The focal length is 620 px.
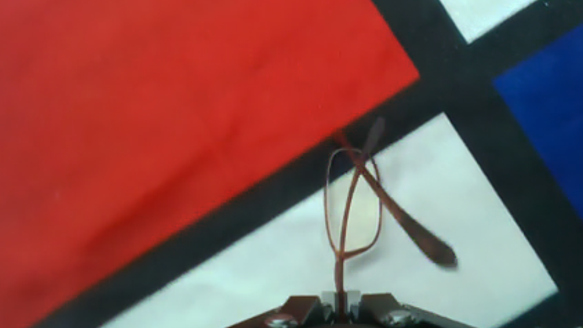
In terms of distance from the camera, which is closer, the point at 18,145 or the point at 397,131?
the point at 397,131

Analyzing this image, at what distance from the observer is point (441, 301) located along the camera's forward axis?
0.288 meters

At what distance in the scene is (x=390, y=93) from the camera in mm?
290

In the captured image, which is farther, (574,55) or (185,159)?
(185,159)

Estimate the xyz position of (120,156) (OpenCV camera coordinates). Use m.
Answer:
(-0.082, -0.004, 0.312)

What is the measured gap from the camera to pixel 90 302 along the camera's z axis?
31.6 centimetres

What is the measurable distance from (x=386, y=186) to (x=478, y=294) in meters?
0.065

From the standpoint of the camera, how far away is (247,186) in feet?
0.991

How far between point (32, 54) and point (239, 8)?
0.105 metres

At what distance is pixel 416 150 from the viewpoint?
0.288 meters

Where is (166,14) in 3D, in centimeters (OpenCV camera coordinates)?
(-6.1, -7.3, 30.7)

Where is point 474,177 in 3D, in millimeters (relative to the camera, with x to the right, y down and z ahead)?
(85, 6, 284)

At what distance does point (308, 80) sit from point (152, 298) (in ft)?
0.421

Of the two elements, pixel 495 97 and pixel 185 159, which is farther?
pixel 185 159

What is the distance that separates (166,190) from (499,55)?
171 mm

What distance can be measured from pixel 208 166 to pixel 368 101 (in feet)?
0.272

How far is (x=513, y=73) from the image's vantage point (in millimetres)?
280

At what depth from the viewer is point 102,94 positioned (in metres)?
0.313

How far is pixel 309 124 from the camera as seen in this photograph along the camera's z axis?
0.296 m

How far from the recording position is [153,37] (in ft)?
1.011
